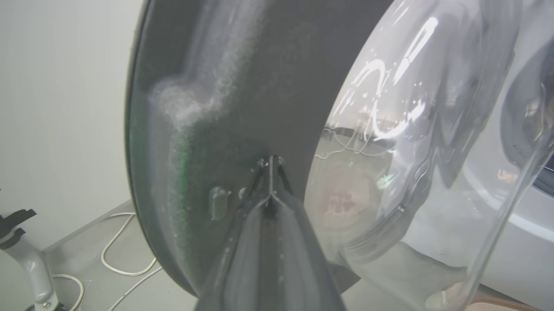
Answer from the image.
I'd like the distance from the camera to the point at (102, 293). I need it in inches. 23.0 inches
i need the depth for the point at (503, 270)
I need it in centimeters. 44.2 centimeters
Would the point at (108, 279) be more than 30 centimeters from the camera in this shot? yes
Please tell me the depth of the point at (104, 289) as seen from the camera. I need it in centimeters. 59.5 centimeters
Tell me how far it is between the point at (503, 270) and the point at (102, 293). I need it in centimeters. 103.2 centimeters
